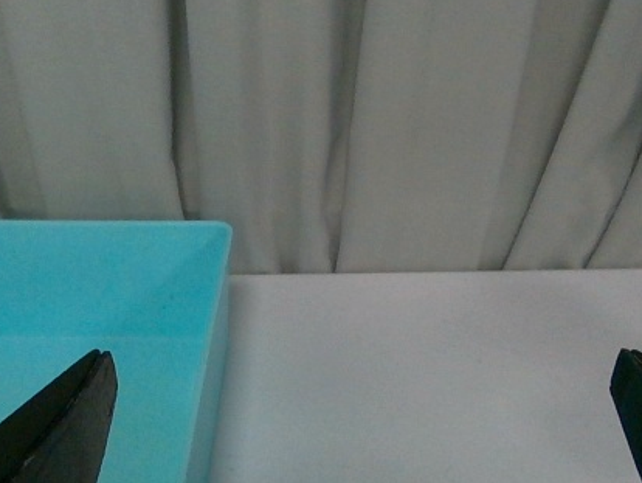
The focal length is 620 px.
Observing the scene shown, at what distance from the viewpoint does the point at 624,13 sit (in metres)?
0.406

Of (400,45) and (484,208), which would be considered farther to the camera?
(484,208)

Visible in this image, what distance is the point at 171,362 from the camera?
0.442 metres

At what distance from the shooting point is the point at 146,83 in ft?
1.354

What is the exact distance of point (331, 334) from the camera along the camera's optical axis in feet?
1.558

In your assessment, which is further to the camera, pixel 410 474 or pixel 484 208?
pixel 484 208

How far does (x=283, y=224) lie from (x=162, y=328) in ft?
0.419

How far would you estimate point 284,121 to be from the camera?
44.7cm

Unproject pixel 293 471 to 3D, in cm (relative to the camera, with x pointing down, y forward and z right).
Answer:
(13.9, 37.7, -1.7)

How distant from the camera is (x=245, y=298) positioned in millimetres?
507

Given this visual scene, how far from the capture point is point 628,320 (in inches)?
19.88

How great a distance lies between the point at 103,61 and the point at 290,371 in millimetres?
248

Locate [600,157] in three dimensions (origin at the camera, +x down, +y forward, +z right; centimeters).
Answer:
(-6.5, 48.5, 21.7)

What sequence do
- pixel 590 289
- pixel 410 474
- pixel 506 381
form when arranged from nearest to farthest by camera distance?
pixel 410 474 → pixel 506 381 → pixel 590 289

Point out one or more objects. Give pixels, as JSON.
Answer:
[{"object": "turquoise box", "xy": [199, 354]}]

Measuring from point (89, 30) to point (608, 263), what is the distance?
465 mm

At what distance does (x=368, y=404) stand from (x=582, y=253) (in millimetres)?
255

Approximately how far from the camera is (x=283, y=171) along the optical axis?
47.4 cm
